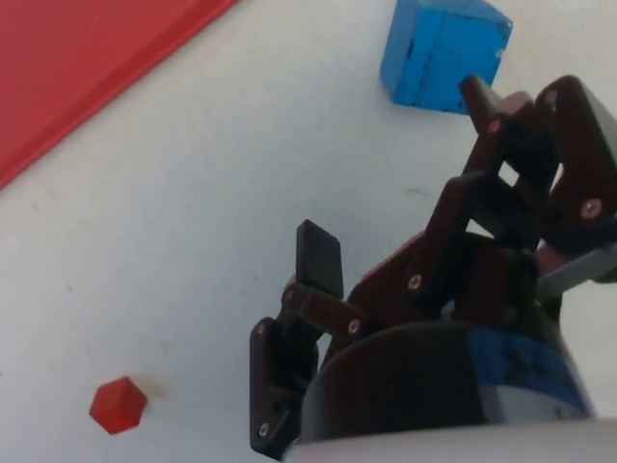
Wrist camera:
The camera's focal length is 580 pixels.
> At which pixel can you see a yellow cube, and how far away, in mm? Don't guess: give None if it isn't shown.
None
